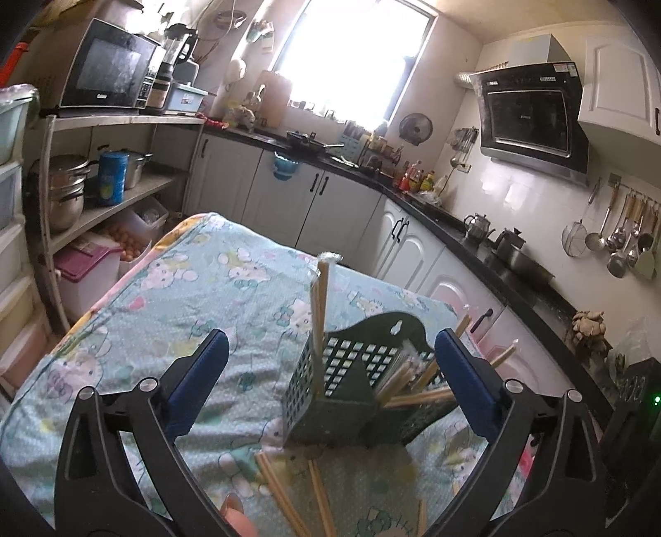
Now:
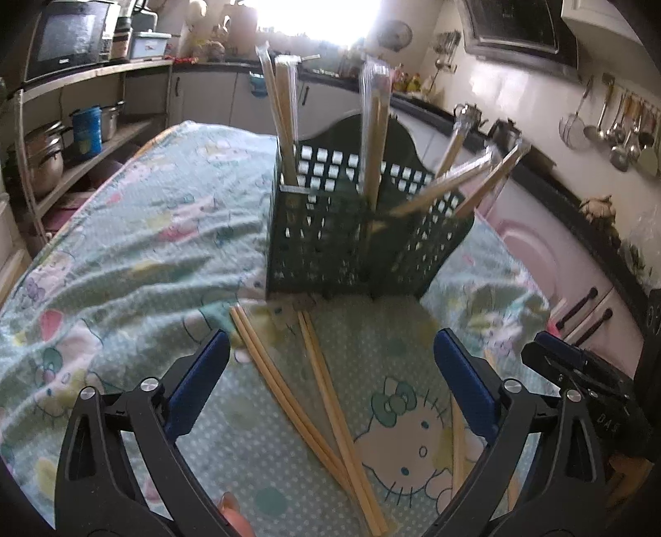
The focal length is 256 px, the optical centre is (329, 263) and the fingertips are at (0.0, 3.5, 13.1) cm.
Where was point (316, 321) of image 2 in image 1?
[321, 467]
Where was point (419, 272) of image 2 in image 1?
[408, 431]
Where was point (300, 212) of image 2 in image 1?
[322, 409]
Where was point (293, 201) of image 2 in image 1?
[319, 405]
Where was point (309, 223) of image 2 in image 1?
[328, 414]
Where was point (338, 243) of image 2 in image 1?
[349, 423]
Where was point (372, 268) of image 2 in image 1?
[373, 426]
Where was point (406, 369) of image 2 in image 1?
[386, 502]
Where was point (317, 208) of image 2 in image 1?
[336, 408]
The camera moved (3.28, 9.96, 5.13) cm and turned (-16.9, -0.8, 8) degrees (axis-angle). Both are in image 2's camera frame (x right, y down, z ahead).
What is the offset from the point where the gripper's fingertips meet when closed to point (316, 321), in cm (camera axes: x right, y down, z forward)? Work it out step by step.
Same point in image 1: (321, 467)
Lens distortion: too large to triangulate
Depth: about 21.6 cm
Right of the camera = (x - centre x) * depth / focal length = (316 - 329) * 21.6 / 256 = -1.1 cm
Down from the camera = (y - centre y) * depth / focal length = (321 - 263) * 21.6 / 256 = 4.9 cm
From the fingertips = (right, down, depth) - fingertips = (-1.1, 4.9, 21.6) - (0.0, 3.5, 13.1) = (-1.1, 1.4, 8.5) cm
Between the fingers? no
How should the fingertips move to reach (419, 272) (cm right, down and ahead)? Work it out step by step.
Same point in image 1: (408, 431)
Lens distortion: too large to triangulate
Depth: about 24.8 cm
Right of the camera: about 9.1 cm
Down from the camera: about 0.9 cm
From the fingertips = (right, down, depth) - fingertips = (9.1, 0.9, 24.8) - (0.0, 3.5, 13.1) = (9.1, -2.6, 11.7) cm
Between the fingers? no
